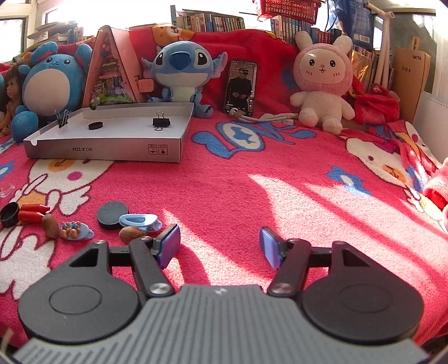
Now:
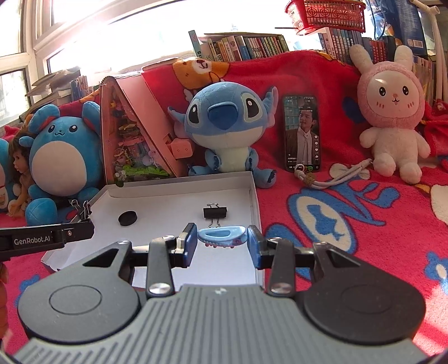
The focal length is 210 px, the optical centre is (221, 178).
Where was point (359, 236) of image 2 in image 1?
[267, 144]
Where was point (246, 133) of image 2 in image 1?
[194, 75]
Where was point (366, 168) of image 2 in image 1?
[291, 118]
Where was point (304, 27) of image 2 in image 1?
[261, 14]
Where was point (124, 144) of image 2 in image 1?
[104, 77]
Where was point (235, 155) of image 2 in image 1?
[184, 90]
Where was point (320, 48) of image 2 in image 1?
[269, 29]
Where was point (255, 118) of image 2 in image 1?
[203, 66]
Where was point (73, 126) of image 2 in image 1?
[67, 60]
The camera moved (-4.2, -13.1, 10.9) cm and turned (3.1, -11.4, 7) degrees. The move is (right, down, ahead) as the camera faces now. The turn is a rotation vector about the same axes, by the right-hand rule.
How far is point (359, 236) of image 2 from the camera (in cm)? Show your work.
Match in image 1: (267, 144)
Lens distortion: too large to triangulate
Depth ≈ 22.7 cm
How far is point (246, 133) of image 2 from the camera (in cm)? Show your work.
Match in image 1: (194, 75)
Lens distortion: too large to triangulate
Depth ≈ 34.5 cm
